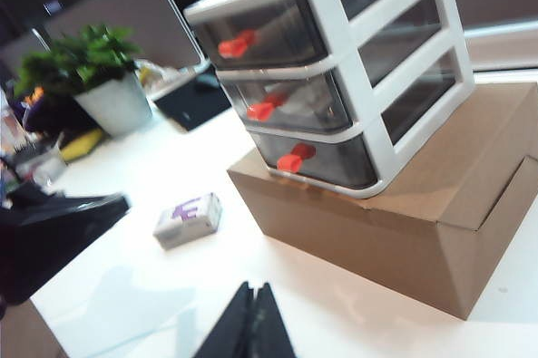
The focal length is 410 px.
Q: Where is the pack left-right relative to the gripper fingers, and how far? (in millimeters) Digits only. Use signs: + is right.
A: -126
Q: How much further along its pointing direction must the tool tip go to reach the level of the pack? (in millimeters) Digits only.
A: 305
